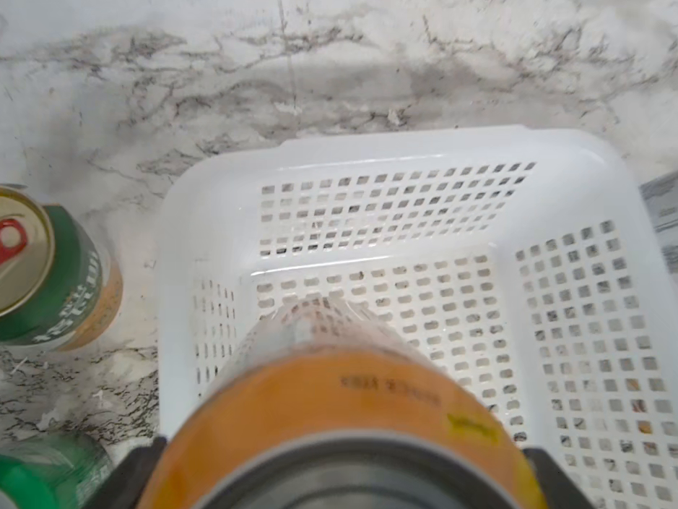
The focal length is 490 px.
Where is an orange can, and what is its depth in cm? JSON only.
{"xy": [343, 484], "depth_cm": 6.2}
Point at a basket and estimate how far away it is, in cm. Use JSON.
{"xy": [487, 231], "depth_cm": 34.8}
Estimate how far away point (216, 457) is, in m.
0.064
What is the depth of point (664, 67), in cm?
45.7
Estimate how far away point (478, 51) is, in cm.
41.9
